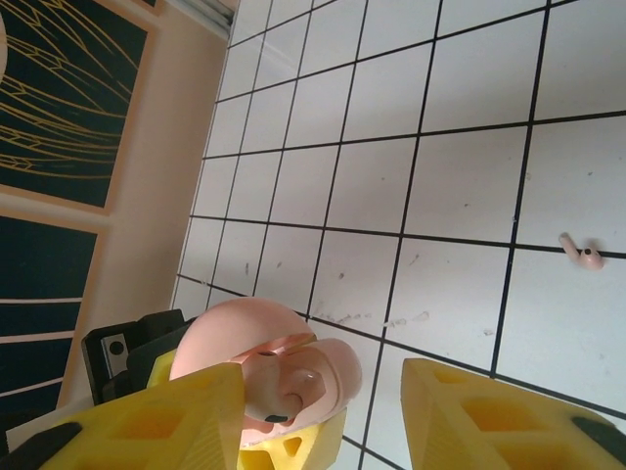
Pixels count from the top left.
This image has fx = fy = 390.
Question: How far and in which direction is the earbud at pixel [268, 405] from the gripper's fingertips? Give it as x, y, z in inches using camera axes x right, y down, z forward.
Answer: -0.5, 0.3, 0.1

